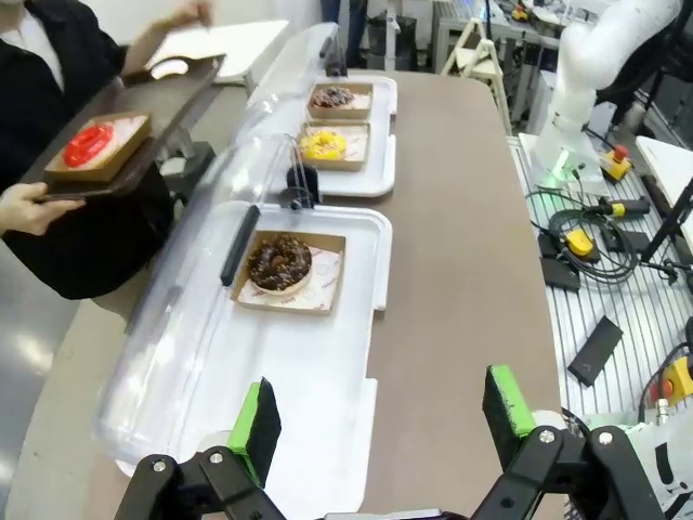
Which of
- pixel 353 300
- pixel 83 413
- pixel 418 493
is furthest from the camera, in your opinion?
pixel 83 413

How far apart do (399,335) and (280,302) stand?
0.547 feet

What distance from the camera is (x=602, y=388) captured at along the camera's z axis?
2.019ft

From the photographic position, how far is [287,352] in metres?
0.48

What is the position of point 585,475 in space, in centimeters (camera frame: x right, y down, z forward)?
(6.2, 5.2, 7.5)

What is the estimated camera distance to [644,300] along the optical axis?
72.3 cm

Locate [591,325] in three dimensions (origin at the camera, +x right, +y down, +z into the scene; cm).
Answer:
(55.4, 12.5, 72.9)

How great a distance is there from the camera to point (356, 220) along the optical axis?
2.105 feet

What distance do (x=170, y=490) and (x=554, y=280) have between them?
34.53 inches

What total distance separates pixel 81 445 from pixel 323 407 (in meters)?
1.30

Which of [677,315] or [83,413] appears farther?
[83,413]

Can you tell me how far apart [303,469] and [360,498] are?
70mm

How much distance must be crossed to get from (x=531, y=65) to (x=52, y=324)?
2989mm

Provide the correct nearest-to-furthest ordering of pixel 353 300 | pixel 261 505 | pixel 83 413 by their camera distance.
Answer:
pixel 261 505 < pixel 353 300 < pixel 83 413

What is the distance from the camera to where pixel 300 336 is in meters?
0.50

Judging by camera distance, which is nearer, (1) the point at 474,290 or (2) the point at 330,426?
(2) the point at 330,426

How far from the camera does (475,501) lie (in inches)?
14.99

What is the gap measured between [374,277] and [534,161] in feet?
2.29

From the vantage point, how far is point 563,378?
653 millimetres

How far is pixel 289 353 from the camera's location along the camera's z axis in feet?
1.58

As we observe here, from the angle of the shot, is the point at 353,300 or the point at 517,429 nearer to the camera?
the point at 517,429

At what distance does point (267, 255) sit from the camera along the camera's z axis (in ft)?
1.83

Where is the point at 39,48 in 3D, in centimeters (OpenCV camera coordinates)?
(-43.3, -31.9, 38.2)
